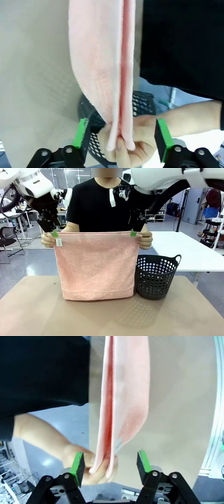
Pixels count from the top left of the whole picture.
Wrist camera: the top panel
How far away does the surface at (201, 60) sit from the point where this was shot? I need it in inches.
16.1 in.
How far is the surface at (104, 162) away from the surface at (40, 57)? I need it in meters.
0.393 m.
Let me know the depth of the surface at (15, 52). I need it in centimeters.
44.2 cm.
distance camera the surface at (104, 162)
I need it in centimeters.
43.3 cm.
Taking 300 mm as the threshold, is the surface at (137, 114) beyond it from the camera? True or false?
True.
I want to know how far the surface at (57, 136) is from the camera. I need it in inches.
22.6 in.
